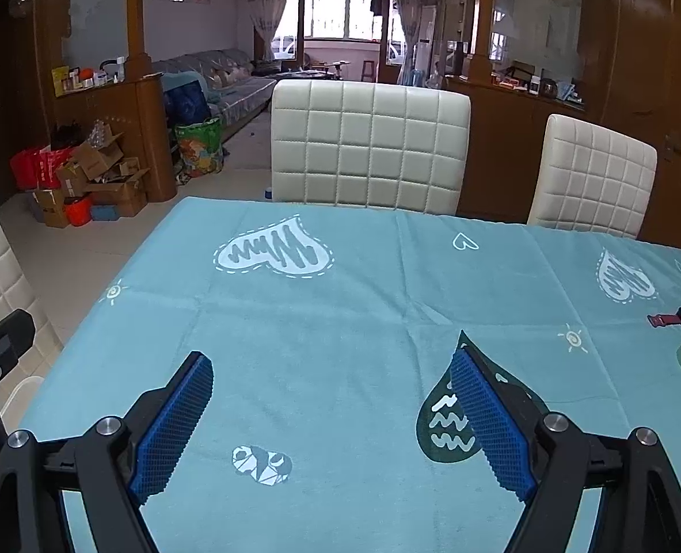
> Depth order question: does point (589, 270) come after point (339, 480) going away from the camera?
Yes.
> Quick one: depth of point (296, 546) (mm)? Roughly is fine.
206
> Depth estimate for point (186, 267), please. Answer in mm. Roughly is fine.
453
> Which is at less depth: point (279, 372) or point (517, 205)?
point (279, 372)
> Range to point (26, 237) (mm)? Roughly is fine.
1775
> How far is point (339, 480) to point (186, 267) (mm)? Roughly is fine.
339
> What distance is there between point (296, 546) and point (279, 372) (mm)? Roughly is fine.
172
